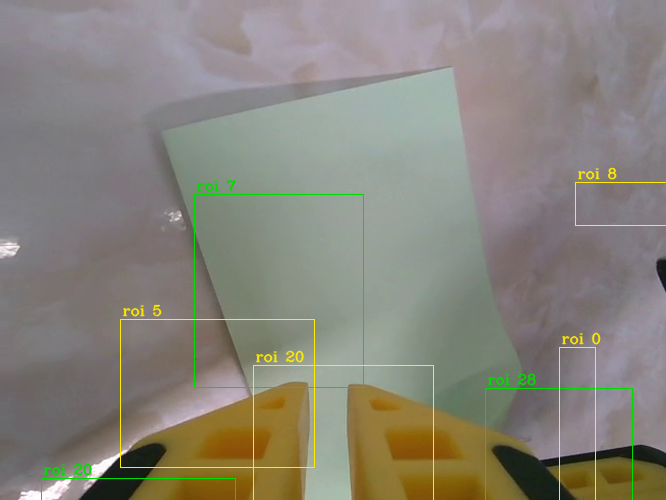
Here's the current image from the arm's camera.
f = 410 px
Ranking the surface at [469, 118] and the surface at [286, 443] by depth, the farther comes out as the surface at [469, 118].
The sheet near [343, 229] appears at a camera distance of 11.9 centimetres.
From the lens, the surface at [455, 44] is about 13.2 centimetres away.
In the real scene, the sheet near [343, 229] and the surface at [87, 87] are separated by 7.1 centimetres, point to point.
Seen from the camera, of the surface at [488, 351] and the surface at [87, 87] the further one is the surface at [488, 351].
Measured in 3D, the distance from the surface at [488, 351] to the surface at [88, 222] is 14.1 centimetres.
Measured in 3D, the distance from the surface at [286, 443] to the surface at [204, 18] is 9.2 centimetres.
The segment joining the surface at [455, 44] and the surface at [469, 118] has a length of 2.4 centimetres.
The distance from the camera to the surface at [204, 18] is 9.4 centimetres.
